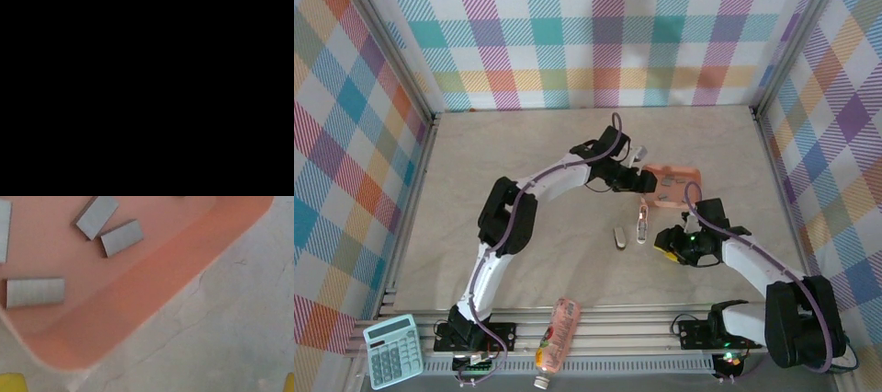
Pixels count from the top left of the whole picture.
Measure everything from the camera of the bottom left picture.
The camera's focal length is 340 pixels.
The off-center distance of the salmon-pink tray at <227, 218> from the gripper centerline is 4.8 centimeters to the right.
